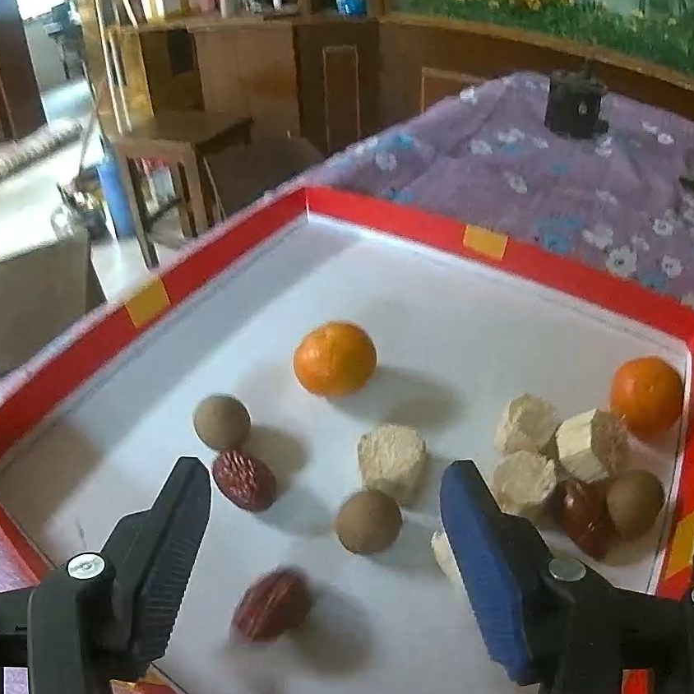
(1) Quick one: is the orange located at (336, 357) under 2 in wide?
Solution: yes
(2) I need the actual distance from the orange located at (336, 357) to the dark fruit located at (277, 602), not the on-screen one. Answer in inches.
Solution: 3.7 in
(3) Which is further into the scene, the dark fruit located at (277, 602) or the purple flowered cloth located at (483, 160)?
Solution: the purple flowered cloth
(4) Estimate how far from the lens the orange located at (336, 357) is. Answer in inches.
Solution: 7.7 in
